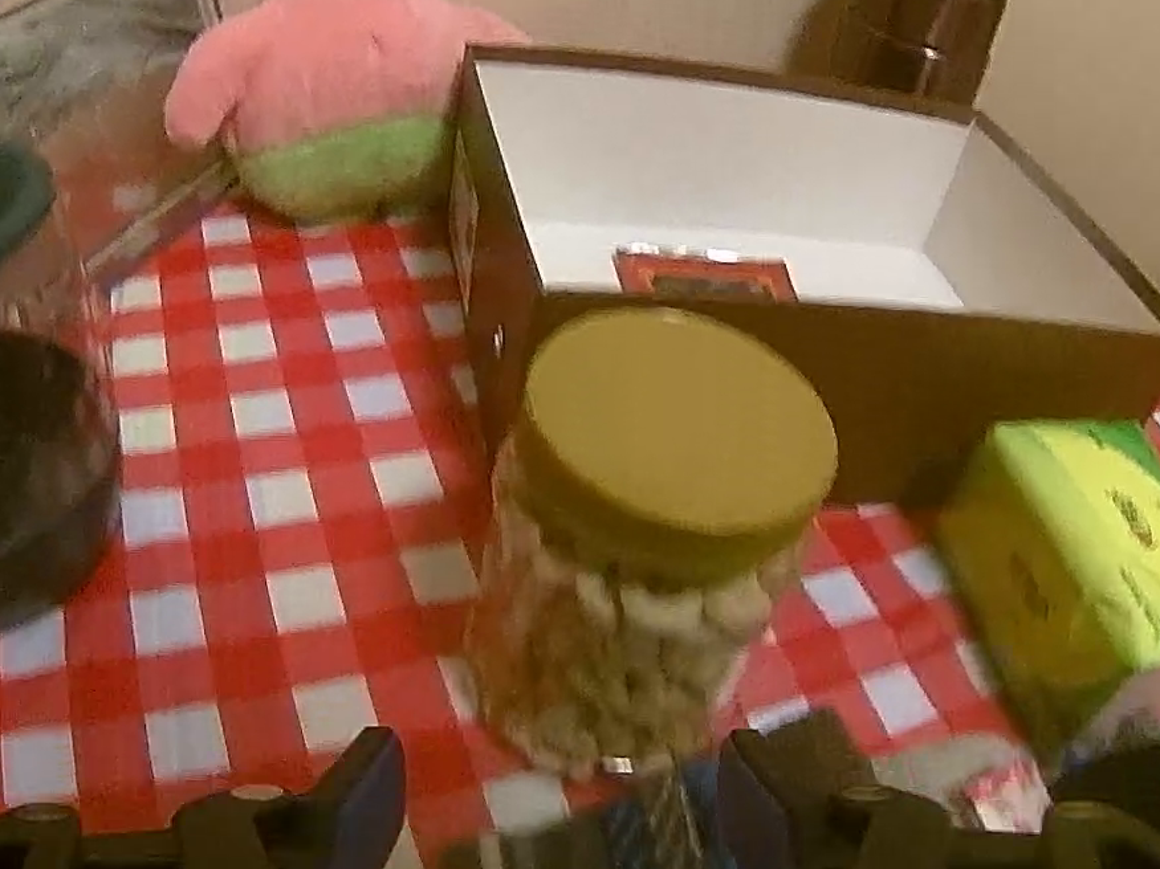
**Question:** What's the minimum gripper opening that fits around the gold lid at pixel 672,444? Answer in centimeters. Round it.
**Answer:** About 9 cm

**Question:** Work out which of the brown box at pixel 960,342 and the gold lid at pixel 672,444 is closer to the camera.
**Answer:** The gold lid

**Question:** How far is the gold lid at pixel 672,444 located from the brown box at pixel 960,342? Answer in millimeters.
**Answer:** About 190 mm

